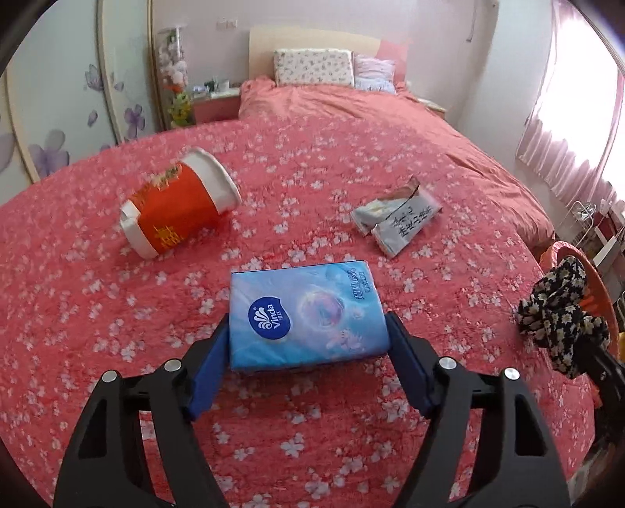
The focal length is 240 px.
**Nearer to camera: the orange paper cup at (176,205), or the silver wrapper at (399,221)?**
the orange paper cup

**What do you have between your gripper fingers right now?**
A blue pack of tissues is between my fingers.

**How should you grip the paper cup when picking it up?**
Gently, so it isn't crushed

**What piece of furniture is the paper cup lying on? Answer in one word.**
Bed

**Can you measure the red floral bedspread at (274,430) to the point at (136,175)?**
30.5 centimeters

